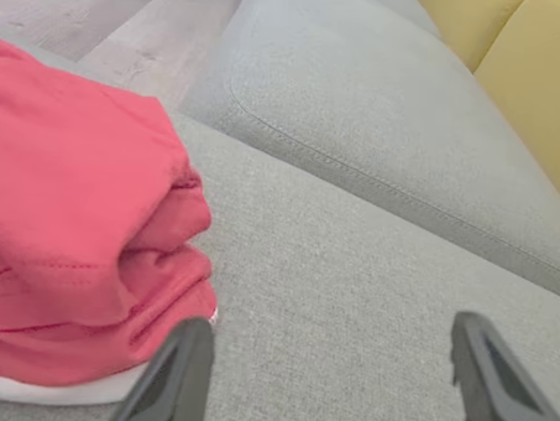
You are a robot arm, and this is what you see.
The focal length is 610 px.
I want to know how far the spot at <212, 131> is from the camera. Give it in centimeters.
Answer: 46.3
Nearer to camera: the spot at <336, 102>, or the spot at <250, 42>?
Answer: spot at <336, 102>
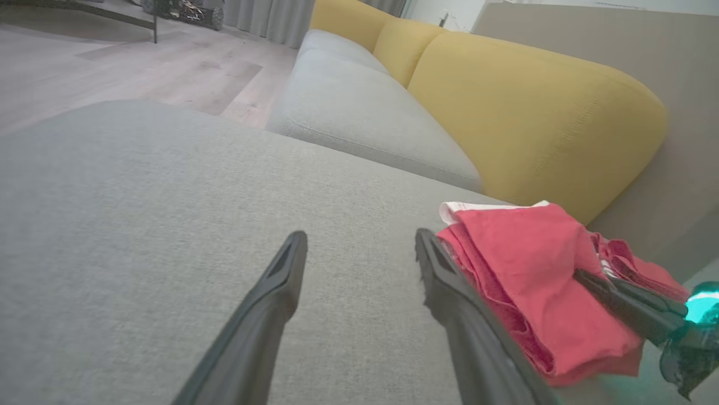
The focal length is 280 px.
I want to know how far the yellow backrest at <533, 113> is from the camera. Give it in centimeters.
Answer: 67.4
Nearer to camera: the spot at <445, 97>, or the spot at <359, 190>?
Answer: spot at <359, 190>
